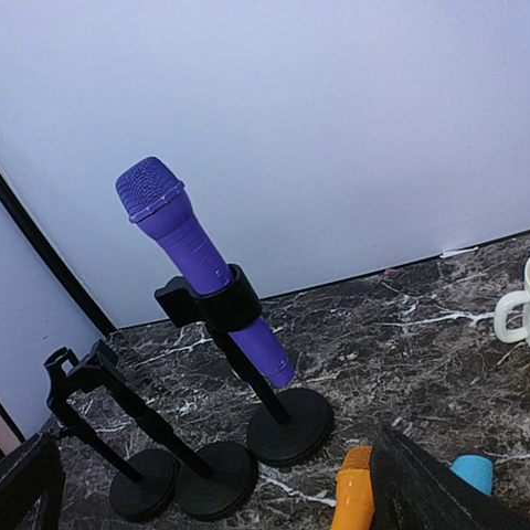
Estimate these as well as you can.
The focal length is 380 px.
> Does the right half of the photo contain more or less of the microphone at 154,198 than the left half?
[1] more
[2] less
[2]
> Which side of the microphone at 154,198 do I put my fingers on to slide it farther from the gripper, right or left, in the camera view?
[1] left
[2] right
[2]
